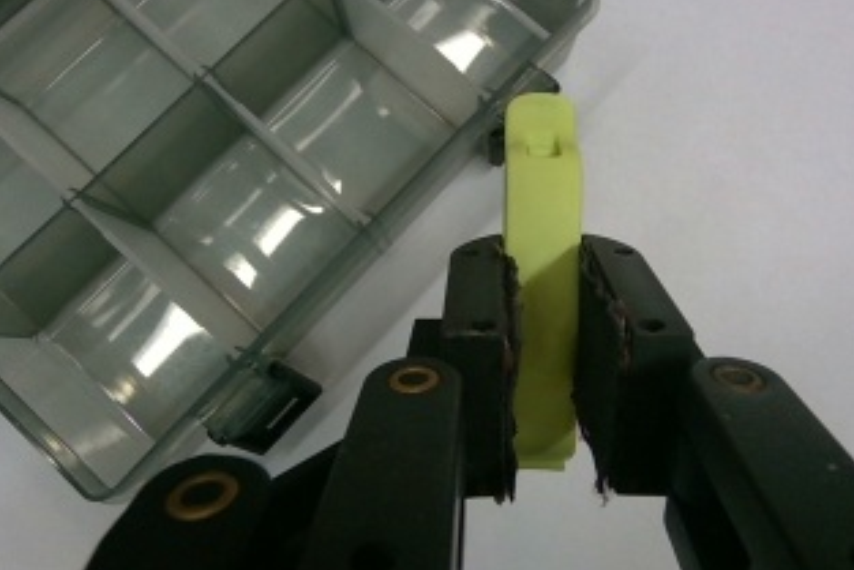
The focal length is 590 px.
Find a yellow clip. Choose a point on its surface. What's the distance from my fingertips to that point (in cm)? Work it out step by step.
Where the fingertips would meet: pixel (536, 307), depth ~ 11.4 cm
Yellow clip: pixel (544, 162), depth ~ 8.6 cm
Ahead = object depth - fingertip depth = 8.6 - 11.4 = -2.8 cm
Right of the fingertips ~ -0.1 cm
Down from the fingertips ~ -2.3 cm
Total distance = sqrt(ahead**2 + right**2 + down**2) = sqrt((-2.8)**2 + (-0.1)**2 + (-2.3)**2) = 3.6 cm
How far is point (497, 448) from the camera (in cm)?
7.6
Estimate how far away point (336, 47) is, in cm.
20.5
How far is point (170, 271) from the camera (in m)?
0.17
